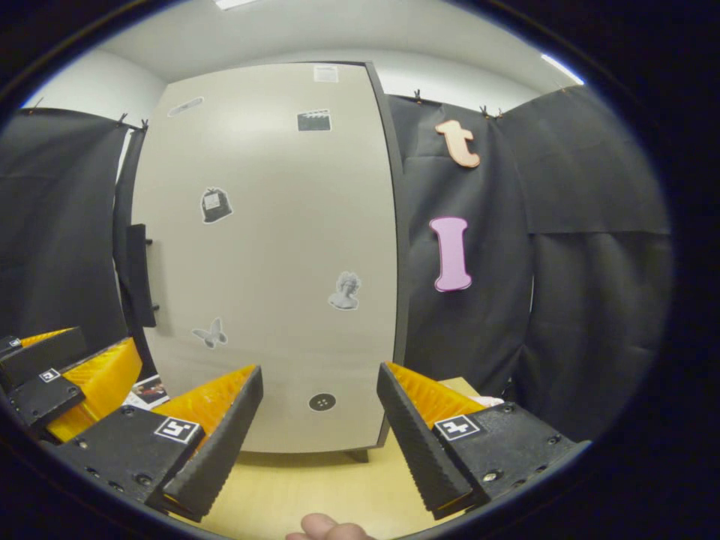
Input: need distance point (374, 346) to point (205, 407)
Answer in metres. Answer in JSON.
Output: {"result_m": 0.230}
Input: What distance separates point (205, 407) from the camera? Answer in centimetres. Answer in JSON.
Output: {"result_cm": 7.7}
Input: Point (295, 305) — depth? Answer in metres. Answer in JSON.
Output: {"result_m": 0.258}
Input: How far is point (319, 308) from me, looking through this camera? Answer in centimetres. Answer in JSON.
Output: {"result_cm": 26.5}
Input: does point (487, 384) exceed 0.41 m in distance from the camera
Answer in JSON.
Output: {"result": true}
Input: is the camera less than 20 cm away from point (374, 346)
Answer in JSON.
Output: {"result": false}
